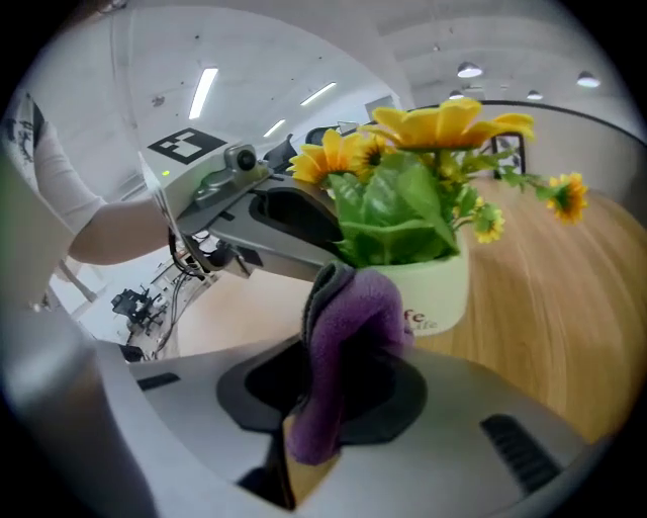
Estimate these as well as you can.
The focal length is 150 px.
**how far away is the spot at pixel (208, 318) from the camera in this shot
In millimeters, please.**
254 mm

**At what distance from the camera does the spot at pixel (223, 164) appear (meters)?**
0.103 m

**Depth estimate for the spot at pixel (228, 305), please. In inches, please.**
10.5 in

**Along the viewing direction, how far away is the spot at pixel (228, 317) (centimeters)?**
23.6 cm

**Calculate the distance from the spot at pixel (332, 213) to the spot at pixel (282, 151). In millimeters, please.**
940 mm

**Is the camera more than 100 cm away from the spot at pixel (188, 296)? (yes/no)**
Yes

